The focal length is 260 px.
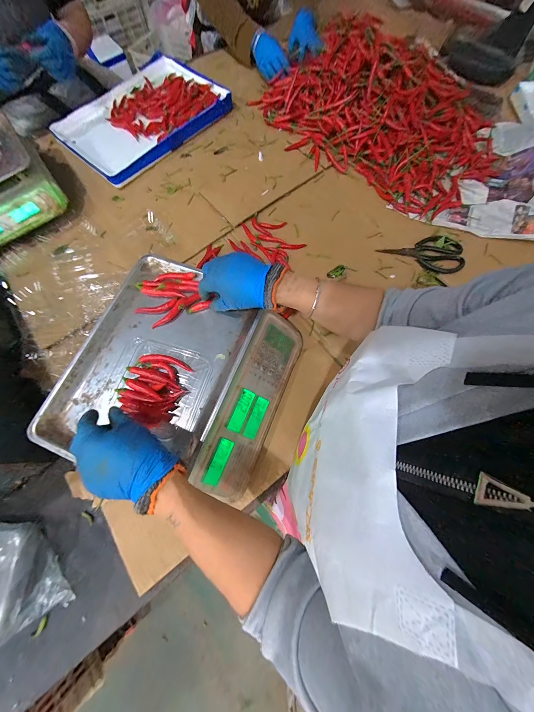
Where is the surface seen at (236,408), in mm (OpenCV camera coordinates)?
(-50, 84, 417)

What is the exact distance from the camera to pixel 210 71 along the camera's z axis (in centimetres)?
79.5

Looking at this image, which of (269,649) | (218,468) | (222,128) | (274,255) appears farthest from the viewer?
(222,128)

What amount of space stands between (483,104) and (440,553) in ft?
3.40

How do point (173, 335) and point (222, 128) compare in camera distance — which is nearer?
point (173, 335)

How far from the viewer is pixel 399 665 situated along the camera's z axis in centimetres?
14.3

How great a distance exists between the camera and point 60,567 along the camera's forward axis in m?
0.41

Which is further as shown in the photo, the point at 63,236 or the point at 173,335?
the point at 63,236

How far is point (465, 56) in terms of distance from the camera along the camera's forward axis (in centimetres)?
74.2

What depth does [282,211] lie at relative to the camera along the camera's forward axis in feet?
2.03

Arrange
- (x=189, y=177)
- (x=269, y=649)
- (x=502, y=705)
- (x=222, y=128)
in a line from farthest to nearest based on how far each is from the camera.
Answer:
(x=222, y=128), (x=189, y=177), (x=269, y=649), (x=502, y=705)

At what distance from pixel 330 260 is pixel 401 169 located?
0.31 meters

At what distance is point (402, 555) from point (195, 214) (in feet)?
2.34

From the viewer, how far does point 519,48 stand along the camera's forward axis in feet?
2.48

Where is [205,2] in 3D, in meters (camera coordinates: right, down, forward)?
(-0.179, -1.024, 0.749)

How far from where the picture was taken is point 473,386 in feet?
0.59

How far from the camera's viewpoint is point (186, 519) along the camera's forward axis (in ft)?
0.85

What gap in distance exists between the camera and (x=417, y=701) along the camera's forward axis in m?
0.13

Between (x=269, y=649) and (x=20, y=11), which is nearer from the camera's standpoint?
(x=269, y=649)

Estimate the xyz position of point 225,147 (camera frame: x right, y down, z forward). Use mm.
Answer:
(-115, -570, 707)

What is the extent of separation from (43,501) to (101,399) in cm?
22.7

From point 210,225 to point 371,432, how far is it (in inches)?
23.56

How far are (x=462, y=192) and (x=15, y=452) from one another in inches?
40.72
